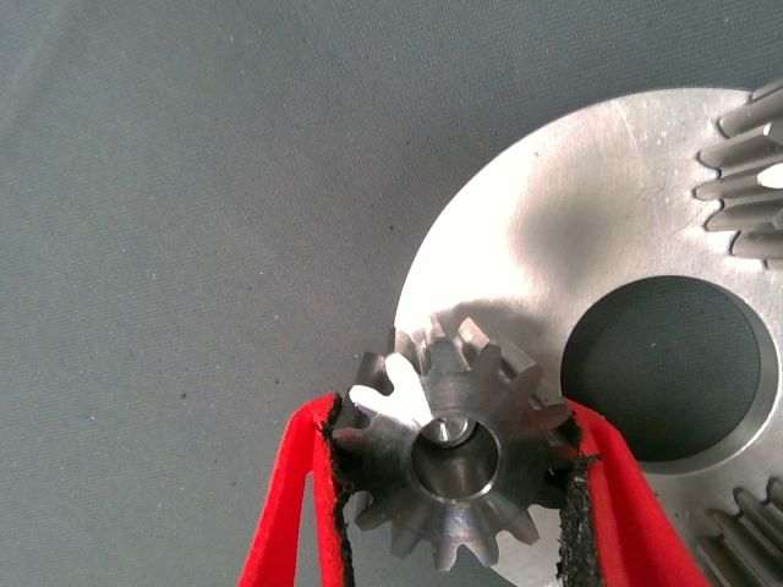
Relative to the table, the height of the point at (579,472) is 4.9 cm.
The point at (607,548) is 6.0 cm above the table.
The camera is 12.4 cm above the table.
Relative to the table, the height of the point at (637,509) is 5.7 cm.
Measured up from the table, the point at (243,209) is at 0.0 cm.
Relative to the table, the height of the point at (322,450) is 5.1 cm.
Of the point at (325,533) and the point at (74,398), the point at (74,398) is lower.
